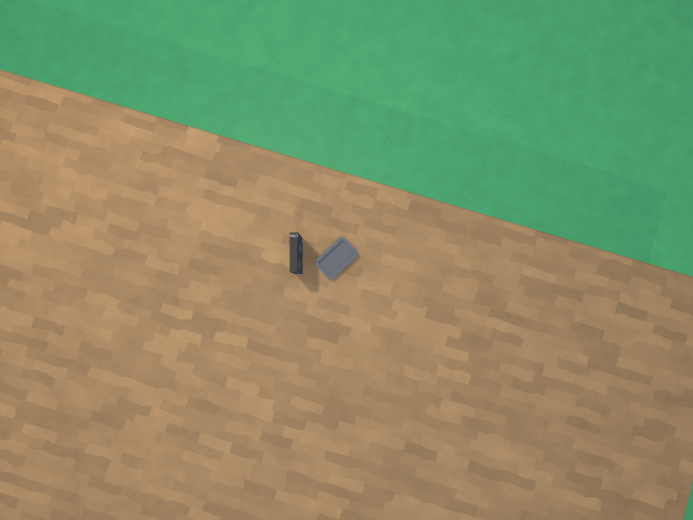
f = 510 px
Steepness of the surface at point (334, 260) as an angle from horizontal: 1 degree
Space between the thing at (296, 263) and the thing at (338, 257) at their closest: 2.5 cm
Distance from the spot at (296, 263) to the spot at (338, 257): 12.1 cm
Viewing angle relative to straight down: 3 degrees
